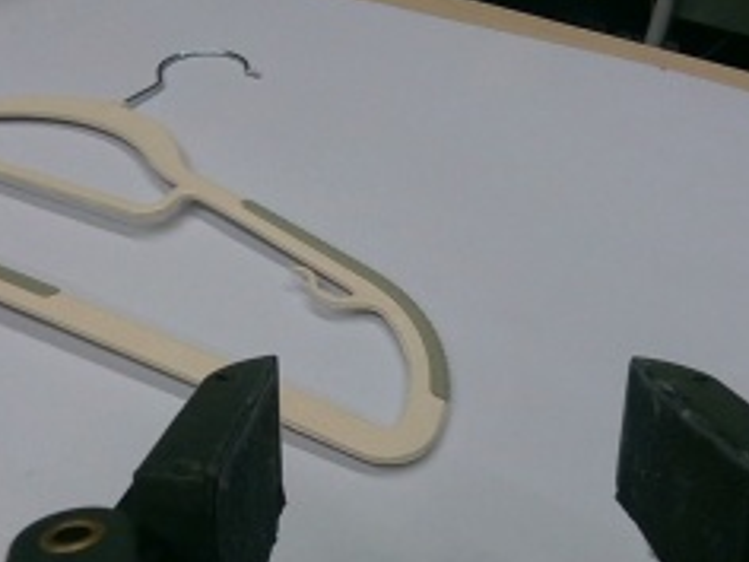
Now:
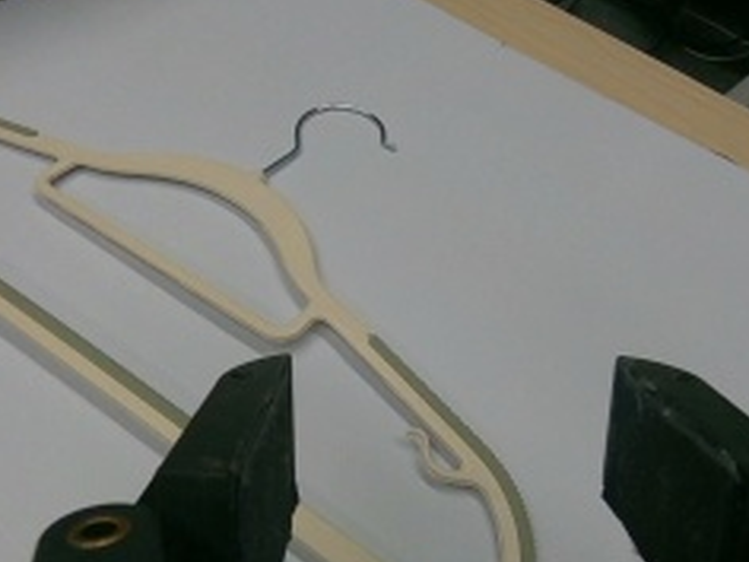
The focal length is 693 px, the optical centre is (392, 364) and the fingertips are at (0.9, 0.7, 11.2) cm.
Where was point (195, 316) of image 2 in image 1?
[58, 216]
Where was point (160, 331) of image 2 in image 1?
[18, 232]
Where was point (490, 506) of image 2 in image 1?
[389, 322]
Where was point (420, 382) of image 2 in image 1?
[296, 228]
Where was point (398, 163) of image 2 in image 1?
[263, 84]
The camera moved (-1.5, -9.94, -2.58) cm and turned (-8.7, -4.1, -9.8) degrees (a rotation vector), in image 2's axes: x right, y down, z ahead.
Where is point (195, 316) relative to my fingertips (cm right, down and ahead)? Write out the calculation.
Match in image 1: (58, 216)
Lens distortion: small
With the camera's turn undone = (58, 216) rotated by (8.7, 4.1, 9.8) degrees = (141, 55)
Parallax in y = 55 - 316 = -261 px
Pixels from centre = 55 - 364 = -309 px
Depth = (focal length * move down - pixels from centre * move ahead) / parallax = (693 * (-9.94) - (-309) * (-2.58)) / (-261) = (-6888.42 - 797.22) / (-261) = -7685.64 / (-261) = 29.4 cm
Right of the camera = (x - centre x) * depth / focal length = (195 - 392) * 29.4 / 693 = -8.4 cm
Down from the camera = (y - centre y) * depth / focal length = (316 - 364) * 29.4 / 693 = -2.0 cm
From the fingertips = (right, down, depth) - fingertips = (-8.4, -2.0, 29.4) - (0.9, 0.7, 11.2) = (-9.3, -2.7, 18.2) cm
Between the fingers? no
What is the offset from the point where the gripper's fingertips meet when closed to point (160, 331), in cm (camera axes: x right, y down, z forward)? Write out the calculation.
Match in image 1: (18, 232)
Lens distortion: small
With the camera's turn undone = (18, 232) rotated by (8.7, 4.1, 9.8) degrees = (100, 66)
Parallax in y = 66 - 331 = -265 px
Pixels from centre = 66 - 364 = -298 px
Depth = (focal length * move down - pixels from centre * move ahead) / parallax = (693 * (-9.94) - (-298) * (-2.58)) / (-265) = (-6888.42 - 768.84) / (-265) = -7657.26 / (-265) = 28.9 cm
Right of the camera = (x - centre x) * depth / focal length = (160 - 392) * 28.9 / 693 = -9.7 cm
Down from the camera = (y - centre y) * depth / focal length = (331 - 364) * 28.9 / 693 = -1.4 cm
From the fingertips = (right, down, depth) - fingertips = (-9.7, -1.4, 28.9) - (0.9, 0.7, 11.2) = (-10.6, -2.1, 17.7) cm
Between the fingers? no
